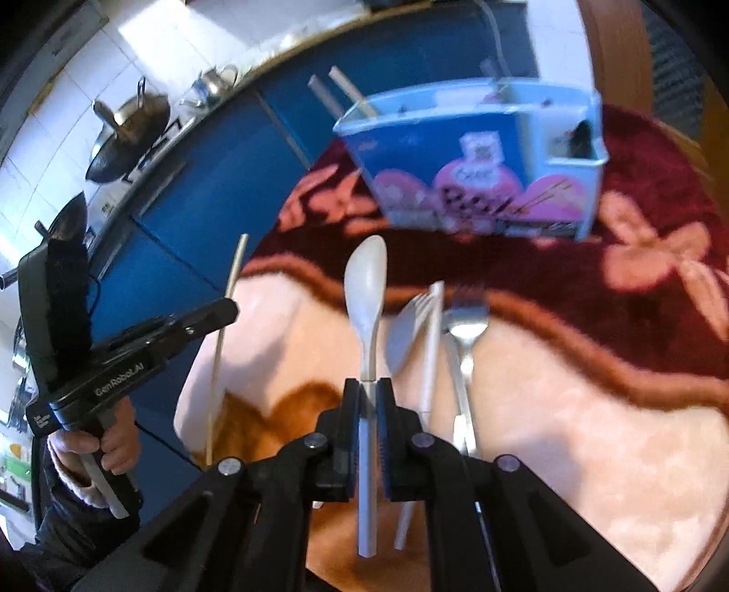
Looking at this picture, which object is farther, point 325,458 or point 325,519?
point 325,519

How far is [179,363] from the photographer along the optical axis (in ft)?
2.165

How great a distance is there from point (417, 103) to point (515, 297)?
17.2 cm

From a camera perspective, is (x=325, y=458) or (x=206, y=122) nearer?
(x=325, y=458)

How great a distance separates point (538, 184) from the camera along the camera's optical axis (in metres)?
0.139

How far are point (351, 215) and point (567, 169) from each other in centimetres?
24.1

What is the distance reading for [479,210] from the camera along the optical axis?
0.182 meters

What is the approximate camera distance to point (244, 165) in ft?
1.701

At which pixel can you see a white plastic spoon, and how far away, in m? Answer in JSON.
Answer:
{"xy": [366, 286], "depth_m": 0.137}

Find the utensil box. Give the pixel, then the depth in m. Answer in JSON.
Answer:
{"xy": [474, 163], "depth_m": 0.146}

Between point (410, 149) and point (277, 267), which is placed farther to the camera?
point (277, 267)

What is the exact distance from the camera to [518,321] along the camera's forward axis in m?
0.159

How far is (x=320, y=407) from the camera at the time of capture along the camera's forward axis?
193 mm

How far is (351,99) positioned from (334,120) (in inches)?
2.86

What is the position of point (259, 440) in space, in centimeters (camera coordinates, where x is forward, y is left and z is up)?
(20.2, 8.7, -10.3)

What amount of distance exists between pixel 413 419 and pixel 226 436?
0.688 feet

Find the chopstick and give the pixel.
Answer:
[237,263]

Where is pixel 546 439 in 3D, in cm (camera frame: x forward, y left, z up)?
(12.0, -10.1, -6.9)

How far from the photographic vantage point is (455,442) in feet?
0.468

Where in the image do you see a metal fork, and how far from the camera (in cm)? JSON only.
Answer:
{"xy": [465, 336], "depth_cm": 16.5}

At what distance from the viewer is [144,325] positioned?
0.562 ft
